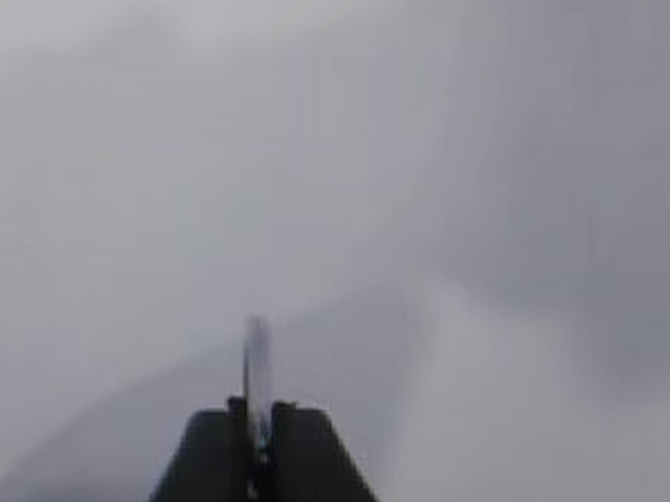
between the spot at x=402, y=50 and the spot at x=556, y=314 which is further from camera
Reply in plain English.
It would be the spot at x=402, y=50.
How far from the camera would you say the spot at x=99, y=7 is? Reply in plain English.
It's roughly 32.1 cm from the lens.
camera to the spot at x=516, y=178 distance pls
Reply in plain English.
25.9 cm or so.
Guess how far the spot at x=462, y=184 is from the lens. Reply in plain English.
The spot at x=462, y=184 sits about 26.3 cm away.
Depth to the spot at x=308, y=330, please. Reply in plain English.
It's 26.2 cm away.
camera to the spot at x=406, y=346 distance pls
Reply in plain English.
Looks like 25.4 cm.
